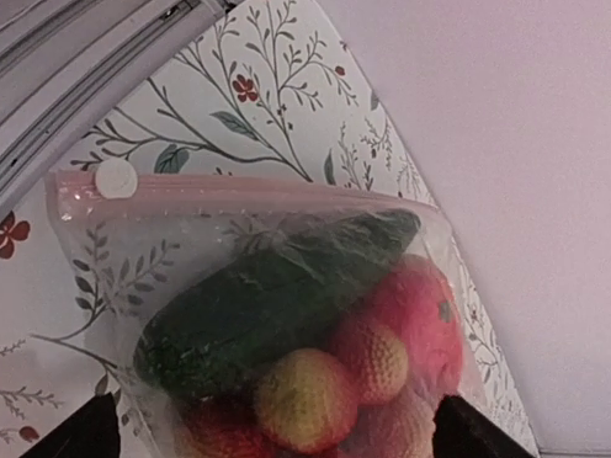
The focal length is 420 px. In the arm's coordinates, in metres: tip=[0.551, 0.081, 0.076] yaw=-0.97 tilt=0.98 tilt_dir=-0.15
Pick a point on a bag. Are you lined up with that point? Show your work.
Bag: pixel (285, 337)
Going straight down, the gripper lands at: (197, 396)
Error right in the picture ≈ 0.029 m
Error up in the picture ≈ 0.018 m
Picture right, in the arm's axes = (cos(yaw), sin(yaw)) = (cos(-0.97), sin(-0.97)) = (0.565, -0.825)
Picture up, in the arm's axes = (-sin(yaw), cos(yaw)) = (0.825, 0.565)
Move = error right × picture right + error up × picture up = 0.029 × (0.565, -0.825) + 0.018 × (0.825, 0.565) = (0.031, -0.014) m
Goal = tip + move = (0.551, 0.081) + (0.031, -0.014) = (0.582, 0.067) m
Length of the move = √(0.031² + (-0.014)²) = 0.034 m
Lined up (within 0.02 m)? 0.034 ≥ 0.02, so no
